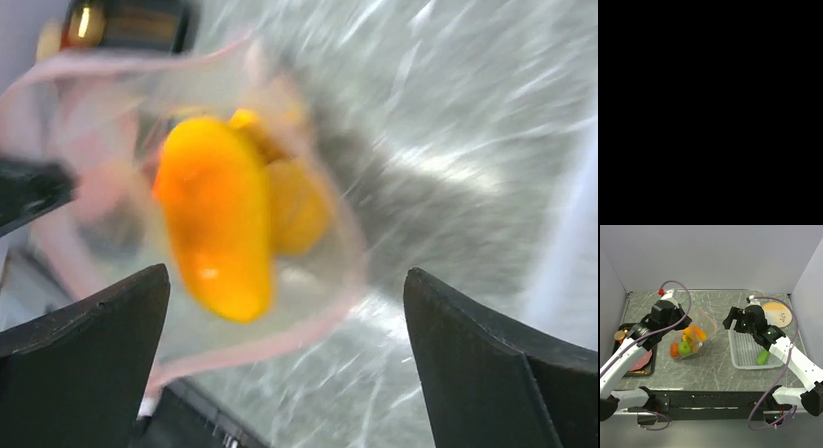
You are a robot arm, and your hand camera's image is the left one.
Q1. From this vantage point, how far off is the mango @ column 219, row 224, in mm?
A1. 224

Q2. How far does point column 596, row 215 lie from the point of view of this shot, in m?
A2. 0.288

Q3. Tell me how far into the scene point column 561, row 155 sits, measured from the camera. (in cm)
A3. 30.1

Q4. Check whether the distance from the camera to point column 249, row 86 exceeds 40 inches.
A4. no

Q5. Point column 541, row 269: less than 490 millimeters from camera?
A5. yes

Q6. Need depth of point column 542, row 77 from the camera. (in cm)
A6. 30.9

